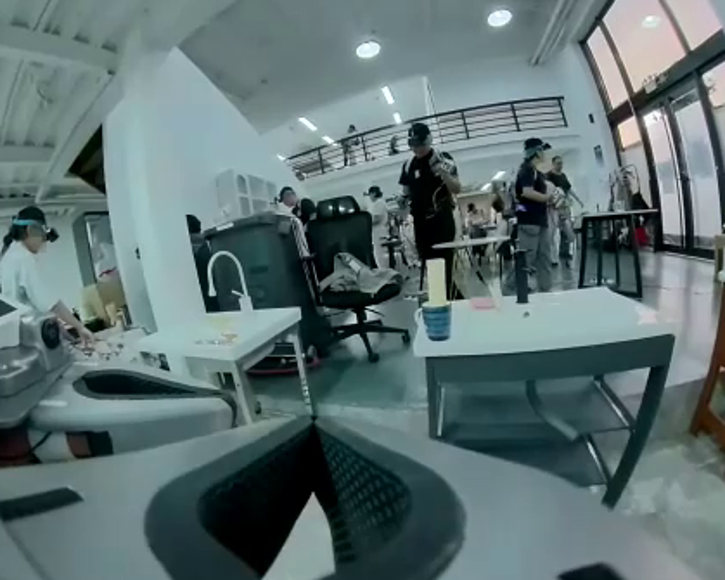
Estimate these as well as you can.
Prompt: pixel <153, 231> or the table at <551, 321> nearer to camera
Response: The table at <551, 321>

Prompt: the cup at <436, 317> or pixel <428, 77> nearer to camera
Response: The cup at <436, 317>

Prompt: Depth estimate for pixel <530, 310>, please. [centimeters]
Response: 78.4cm

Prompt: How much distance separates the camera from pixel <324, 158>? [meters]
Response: 5.961m

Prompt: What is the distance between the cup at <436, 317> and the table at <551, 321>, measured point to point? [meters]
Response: 0.348m

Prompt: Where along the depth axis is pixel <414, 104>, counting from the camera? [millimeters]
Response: 5771mm

